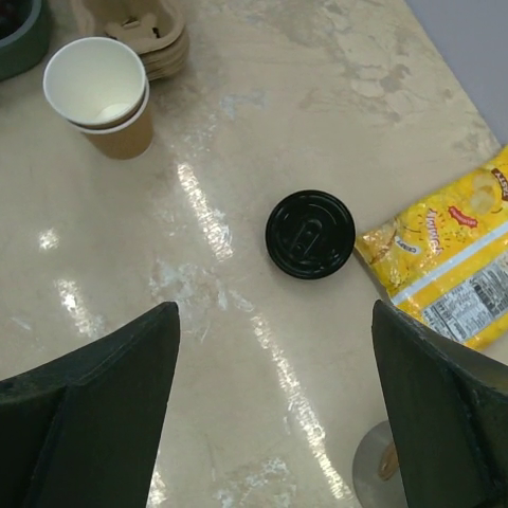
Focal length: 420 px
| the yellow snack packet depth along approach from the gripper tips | 20.6 cm. |
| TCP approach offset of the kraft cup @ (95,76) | 32.7 cm. |
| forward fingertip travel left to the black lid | 22.0 cm. |
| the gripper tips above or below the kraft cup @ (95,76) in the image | Below. |
